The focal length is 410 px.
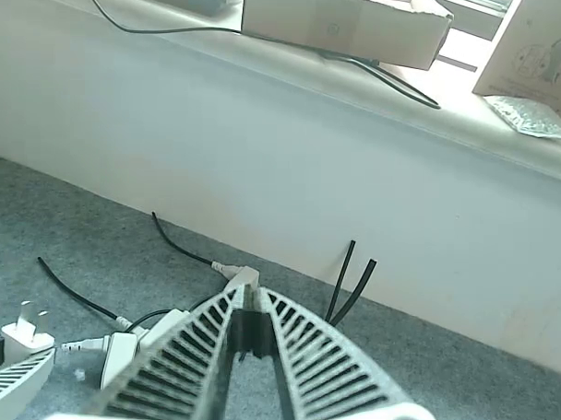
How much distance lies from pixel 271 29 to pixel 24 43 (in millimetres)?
305

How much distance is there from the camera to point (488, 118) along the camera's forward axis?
36.7cm

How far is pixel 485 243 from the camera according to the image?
0.44m

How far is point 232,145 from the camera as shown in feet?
1.55

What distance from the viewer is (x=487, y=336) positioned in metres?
0.51

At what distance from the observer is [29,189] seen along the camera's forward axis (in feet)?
1.81

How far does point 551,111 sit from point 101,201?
1.733 ft

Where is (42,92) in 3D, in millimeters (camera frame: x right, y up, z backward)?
(-287, 142, -512)

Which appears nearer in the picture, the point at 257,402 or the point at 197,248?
the point at 257,402

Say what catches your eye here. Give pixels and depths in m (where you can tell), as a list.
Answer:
- wall (259, 147): 0.463 m
- pale ledge (286, 72): 0.385 m
- thin black cable (416, 98)
- cardboard box (340, 25): 0.375 m

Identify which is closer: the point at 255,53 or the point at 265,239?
the point at 255,53

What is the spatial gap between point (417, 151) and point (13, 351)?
0.36m

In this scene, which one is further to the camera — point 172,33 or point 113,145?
point 113,145

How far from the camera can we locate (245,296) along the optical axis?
4.96 inches

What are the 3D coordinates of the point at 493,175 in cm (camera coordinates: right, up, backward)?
(20.6, 3.4, -40.1)

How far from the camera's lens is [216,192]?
514 millimetres

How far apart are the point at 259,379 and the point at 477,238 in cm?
27.0

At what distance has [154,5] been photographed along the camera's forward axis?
0.39 metres
